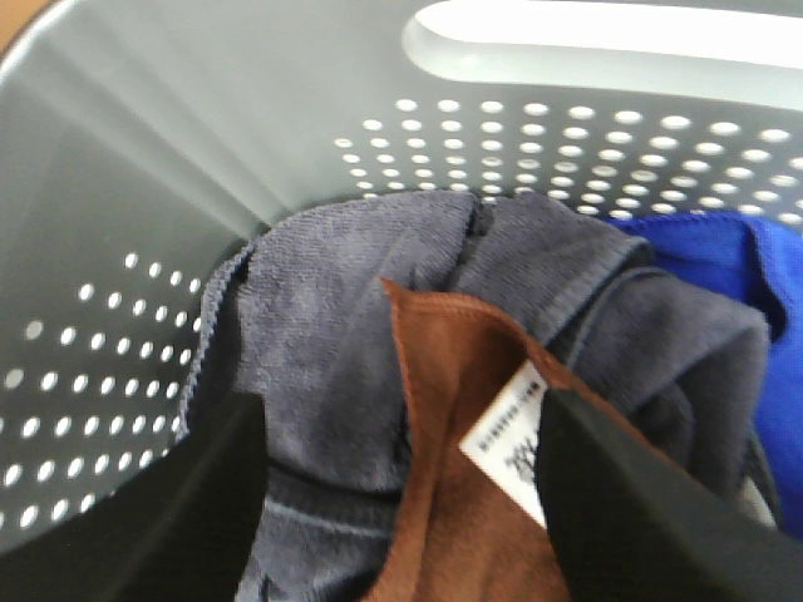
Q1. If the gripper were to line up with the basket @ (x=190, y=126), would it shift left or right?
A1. left

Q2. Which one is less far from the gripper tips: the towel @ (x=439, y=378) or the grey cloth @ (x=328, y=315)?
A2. the towel

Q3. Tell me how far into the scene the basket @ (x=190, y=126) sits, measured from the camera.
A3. roughly 14.6 centimeters

